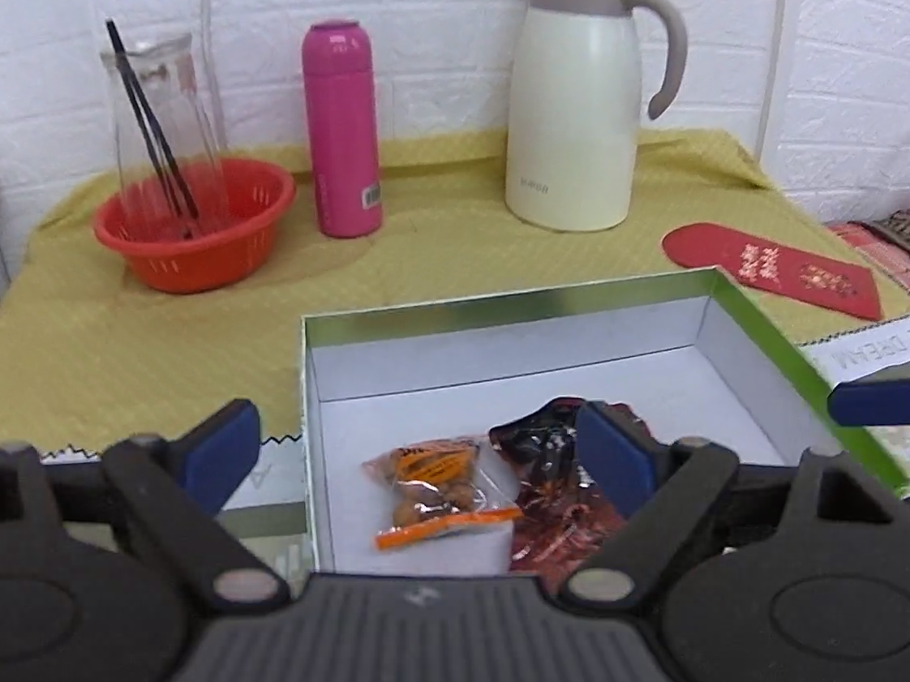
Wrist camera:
Viewing this image upside down (turned, not mirrored), which side of the orange peanut snack packet at (x=437, y=486) is the cream thermos jug on, left or right?
(1) left (2) right
=> 1
One statement says the red envelope is right of the image centre; another says it is left. Which should be rejected, the second or the first?
(1) the second (2) the first
=> 1
To increase the gap between the cream thermos jug and the orange peanut snack packet at (x=437, y=486) by moving only the cream thermos jug, do I sweep it left or right in the image?
(1) left (2) right
=> 2
If a flash went off at the camera, which object would its light reach last, the cream thermos jug or the dark red snack packet at (x=551, y=499)?
(1) the cream thermos jug (2) the dark red snack packet
=> 1
If the frame were rotated by one half-turn, where would the dark red snack packet at (x=551, y=499) sit relative to the pink bottle at (x=341, y=130), right or left?
(1) left (2) right
=> 1
If the red envelope were knocked directly away from the pink bottle at (x=341, y=130), would it slide toward the left or right edge of the picture?
(1) right (2) left
=> 1
